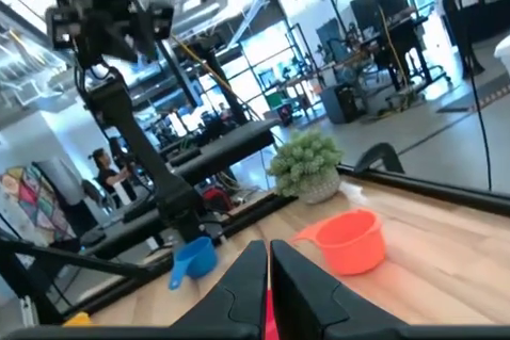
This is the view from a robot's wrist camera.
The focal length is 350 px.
Input: If the wrist turned the camera away from the orange cup @ x=360, y=239, would it be turning right or left?
Output: Left.
Input: If both were identical tools, which would look larger to this wrist camera, the orange cup @ x=360, y=239 or the blue cup @ x=195, y=256?
Output: The orange cup.
Input: Using a heat-style depth colormap where near is light and far is dark, would the orange cup @ x=360, y=239 or the blue cup @ x=195, y=256 be the lighter patch? Answer the orange cup @ x=360, y=239 or the blue cup @ x=195, y=256.
Output: The orange cup.
Input: If you're looking at the orange cup @ x=360, y=239 in the image and want to look at the blue cup @ x=195, y=256 next, which way do you shift your gaze, right or left?
Output: Left.
